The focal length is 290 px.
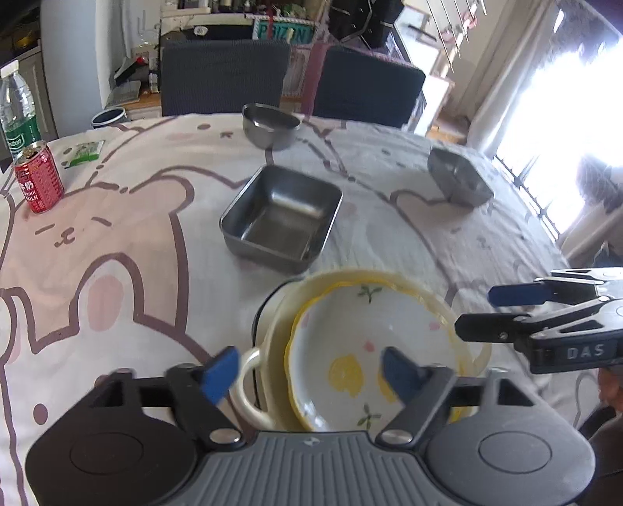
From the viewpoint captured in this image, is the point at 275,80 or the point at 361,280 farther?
the point at 275,80

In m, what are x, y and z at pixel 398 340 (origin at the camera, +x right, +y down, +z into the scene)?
(0.072, 0.046, 0.226)

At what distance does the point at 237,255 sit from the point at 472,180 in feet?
1.568

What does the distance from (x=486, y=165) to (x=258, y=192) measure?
0.645 metres

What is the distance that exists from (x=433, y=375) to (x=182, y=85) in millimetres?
918

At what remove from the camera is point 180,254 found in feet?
0.953

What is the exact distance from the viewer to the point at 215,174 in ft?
1.220

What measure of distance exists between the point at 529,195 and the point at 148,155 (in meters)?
2.953

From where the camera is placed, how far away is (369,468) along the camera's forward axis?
1.95 inches

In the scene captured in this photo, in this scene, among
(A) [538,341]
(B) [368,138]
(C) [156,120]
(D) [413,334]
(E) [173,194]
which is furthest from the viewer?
(B) [368,138]

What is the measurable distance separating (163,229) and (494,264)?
1.558ft

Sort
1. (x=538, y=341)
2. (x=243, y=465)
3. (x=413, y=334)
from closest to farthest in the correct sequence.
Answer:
(x=243, y=465), (x=538, y=341), (x=413, y=334)

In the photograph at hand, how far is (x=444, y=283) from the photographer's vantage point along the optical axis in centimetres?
34.8

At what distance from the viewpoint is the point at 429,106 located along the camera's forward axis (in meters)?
1.949

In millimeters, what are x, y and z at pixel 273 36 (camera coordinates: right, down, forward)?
(-229, -1538, 1297)

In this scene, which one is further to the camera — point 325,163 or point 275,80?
point 275,80

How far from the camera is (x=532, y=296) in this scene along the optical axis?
0.182 m

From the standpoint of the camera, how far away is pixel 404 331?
8.99 inches

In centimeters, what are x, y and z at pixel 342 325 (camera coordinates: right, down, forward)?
(2.5, 3.2, 22.3)

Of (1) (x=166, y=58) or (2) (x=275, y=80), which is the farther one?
(2) (x=275, y=80)

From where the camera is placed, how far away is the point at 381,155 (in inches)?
19.57

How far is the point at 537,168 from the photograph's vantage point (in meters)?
1.956

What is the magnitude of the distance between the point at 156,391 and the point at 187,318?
7.24 inches
